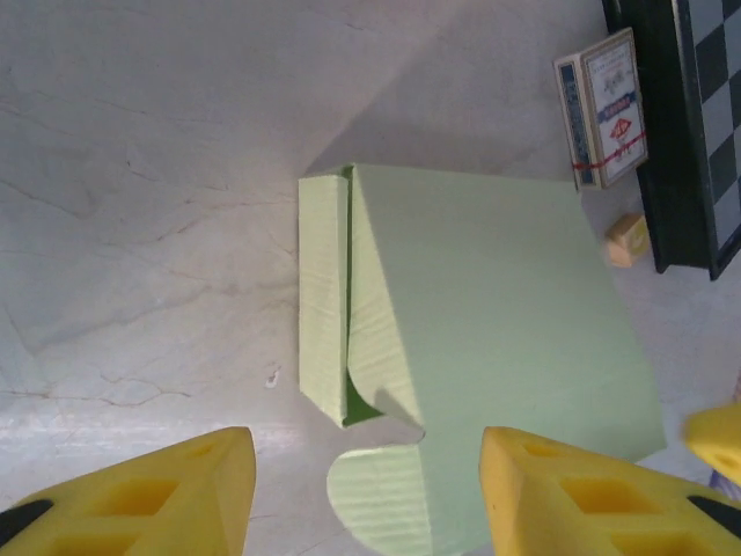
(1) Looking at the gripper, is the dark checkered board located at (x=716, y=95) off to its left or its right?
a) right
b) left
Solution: a)
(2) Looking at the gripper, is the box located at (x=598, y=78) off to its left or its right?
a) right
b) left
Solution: a)
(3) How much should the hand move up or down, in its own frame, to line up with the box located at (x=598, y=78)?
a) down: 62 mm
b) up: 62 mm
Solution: b)
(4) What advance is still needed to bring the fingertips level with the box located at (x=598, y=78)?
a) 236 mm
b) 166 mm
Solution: a)
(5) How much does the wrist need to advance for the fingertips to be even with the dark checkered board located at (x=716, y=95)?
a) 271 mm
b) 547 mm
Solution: a)
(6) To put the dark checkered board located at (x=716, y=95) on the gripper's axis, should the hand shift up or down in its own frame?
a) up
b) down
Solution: a)
